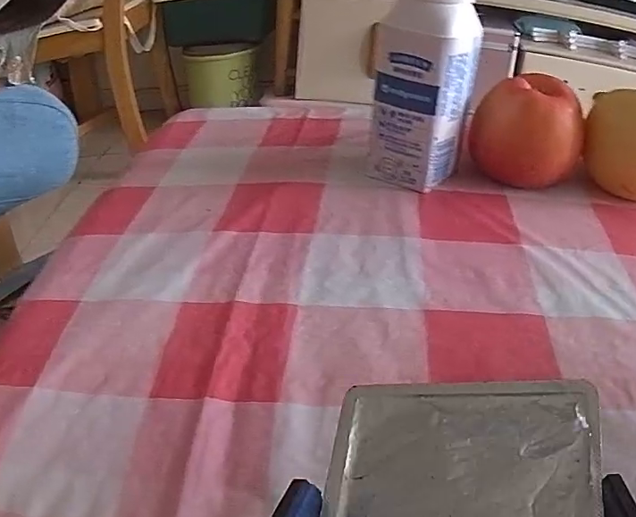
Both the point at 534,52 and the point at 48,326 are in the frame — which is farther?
the point at 534,52

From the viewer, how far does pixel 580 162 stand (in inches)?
13.94

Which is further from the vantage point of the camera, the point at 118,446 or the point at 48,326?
the point at 48,326

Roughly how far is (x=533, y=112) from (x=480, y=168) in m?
0.055

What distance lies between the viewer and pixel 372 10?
4.101 ft

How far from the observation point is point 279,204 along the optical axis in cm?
32.1

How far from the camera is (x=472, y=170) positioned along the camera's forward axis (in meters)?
0.353

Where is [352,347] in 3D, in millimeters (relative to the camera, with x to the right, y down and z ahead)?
(14, 36, 224)

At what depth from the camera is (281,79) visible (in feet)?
4.630

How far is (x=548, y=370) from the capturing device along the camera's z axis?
207mm

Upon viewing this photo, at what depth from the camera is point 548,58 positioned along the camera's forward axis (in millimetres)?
1243

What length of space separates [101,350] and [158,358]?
1.19 inches

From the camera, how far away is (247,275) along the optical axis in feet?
0.875

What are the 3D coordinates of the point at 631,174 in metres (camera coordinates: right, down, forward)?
(0.193, -0.060, 0.306)

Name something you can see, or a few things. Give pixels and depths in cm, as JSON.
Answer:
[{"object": "checked tablecloth", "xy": [298, 295], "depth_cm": 25.2}, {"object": "flat foil packet", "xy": [463, 505], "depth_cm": 10.0}, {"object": "milk carton", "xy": [426, 82], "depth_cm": 29.1}]

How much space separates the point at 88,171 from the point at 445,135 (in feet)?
4.499

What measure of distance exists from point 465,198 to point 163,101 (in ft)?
4.823

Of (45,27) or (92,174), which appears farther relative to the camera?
(92,174)
